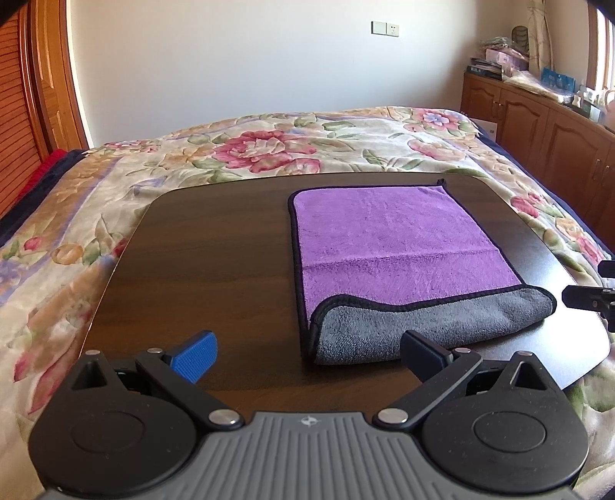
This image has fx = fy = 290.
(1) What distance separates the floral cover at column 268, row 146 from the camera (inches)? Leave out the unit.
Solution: 26.5
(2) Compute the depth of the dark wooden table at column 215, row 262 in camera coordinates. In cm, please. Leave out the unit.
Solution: 33.2
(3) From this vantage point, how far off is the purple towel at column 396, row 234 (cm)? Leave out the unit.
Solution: 35.9
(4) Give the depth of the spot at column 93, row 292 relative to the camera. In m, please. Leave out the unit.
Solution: 0.311
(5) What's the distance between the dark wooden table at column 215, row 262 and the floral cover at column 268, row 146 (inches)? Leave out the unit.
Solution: 17.8
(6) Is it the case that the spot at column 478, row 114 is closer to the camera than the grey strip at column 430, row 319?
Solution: No.
